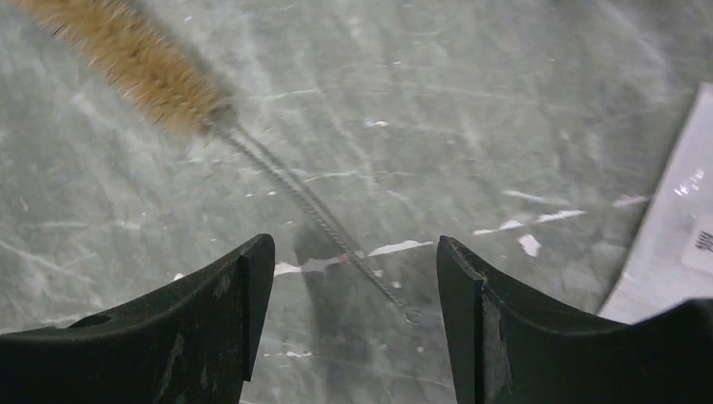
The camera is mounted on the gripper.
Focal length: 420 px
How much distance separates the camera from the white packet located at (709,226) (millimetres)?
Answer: Close to 148 mm.
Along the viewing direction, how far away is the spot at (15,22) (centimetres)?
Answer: Depth: 16.9 cm.
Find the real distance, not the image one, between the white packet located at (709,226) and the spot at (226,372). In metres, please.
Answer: 0.170 m or so.
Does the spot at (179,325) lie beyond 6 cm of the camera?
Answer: Yes.
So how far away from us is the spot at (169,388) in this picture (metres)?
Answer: I'd say 0.075 m.
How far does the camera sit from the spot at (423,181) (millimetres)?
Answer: 159 mm, roughly.
